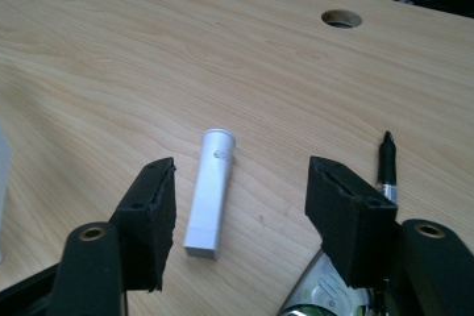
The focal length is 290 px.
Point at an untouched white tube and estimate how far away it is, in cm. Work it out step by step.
Location: (211, 194)
Edge pixels: (194, 190), (224, 195)
Size in pixels = sqrt((224 - 194)**2 + (195 - 190)**2) = 30 px
Actual size ~ 1.9 cm
Depth = focal length * actual size / size in pixels = 290 * 1.9 / 30 = 18.4 cm
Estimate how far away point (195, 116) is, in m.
0.26
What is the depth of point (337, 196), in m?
0.08
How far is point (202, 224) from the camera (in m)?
0.17
